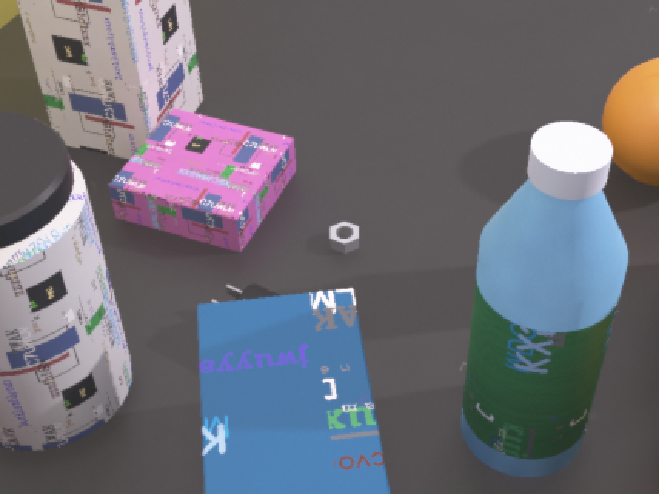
Give me the range from the camera to the bottle @ [544, 307].
a: 404 millimeters
b: 592 millimeters
c: 869 millimeters
a

What is the depth value of the jar @ [5, 276]?
a: 421 millimeters
b: 221 millimeters
a

How far does pixel [56, 156] lie from the point of view of this shot?
a: 811 millimeters
b: 435 millimeters
c: 233 millimeters
d: 125 millimeters
b

